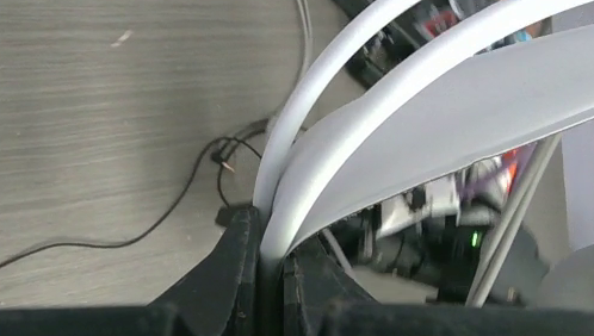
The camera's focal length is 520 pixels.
Operator: How far back from the lens is the point at (283,10) in cm? Roughly is fine.
Robot: 57
Operator: What's the depth of the point at (418,201) in this frame in cm? Roughly is fine.
Robot: 37
Operator: What distance is the point at (32,281) from the camera at in cm? Roughly is fine.
Robot: 44
Operator: How far is the point at (154,100) from me, looking through this camera in cm? Roughly is fine.
Robot: 49
Operator: What is the depth value of the point at (221,24) in cm? Roughly is fine.
Robot: 53
